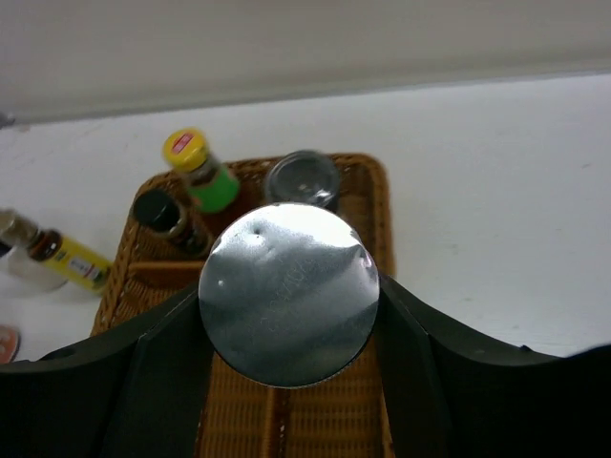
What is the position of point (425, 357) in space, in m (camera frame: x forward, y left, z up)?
(0.079, -0.025, -0.027)

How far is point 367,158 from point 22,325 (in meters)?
0.466

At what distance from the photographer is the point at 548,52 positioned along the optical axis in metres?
0.476

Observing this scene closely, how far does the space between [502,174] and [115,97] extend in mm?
609

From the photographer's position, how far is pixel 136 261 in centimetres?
41.4

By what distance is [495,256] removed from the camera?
1.261 feet

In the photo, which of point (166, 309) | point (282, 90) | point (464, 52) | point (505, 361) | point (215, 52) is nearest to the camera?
point (505, 361)

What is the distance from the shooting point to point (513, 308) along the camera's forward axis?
1.171 feet

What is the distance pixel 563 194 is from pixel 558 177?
2.2cm

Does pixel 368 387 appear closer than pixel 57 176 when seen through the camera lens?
Yes

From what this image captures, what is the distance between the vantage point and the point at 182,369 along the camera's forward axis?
0.341 ft

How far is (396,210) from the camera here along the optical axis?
43.2 centimetres

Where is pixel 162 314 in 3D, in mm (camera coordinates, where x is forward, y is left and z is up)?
(100, 38, -22)

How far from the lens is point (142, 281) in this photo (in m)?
0.418

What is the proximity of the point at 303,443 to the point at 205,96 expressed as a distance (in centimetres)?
51.6

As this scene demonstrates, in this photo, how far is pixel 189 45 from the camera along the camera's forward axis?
1.727 feet

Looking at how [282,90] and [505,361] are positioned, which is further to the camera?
[282,90]
